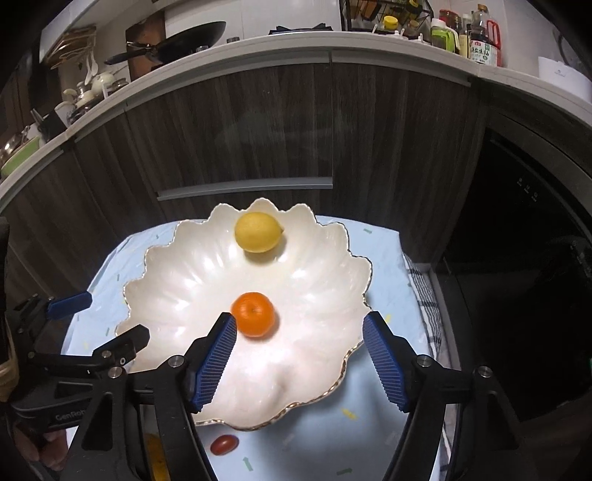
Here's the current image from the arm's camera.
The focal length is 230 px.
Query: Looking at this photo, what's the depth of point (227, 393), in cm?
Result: 19.0 centimetres, roughly.
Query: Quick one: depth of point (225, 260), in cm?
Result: Estimated at 31.5 centimetres.
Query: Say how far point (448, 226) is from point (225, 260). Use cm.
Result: ~67.8 centimetres
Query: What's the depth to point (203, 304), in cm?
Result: I'd estimate 27.5 centimetres.
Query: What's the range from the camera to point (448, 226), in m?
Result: Depth: 0.626 metres.
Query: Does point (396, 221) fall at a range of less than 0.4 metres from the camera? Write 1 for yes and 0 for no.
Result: 0
